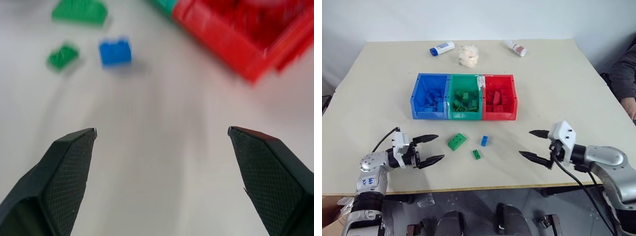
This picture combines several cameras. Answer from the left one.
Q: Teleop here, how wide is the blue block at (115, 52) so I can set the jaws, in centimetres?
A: 3.3 cm
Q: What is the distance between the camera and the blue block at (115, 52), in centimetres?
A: 20.2 cm
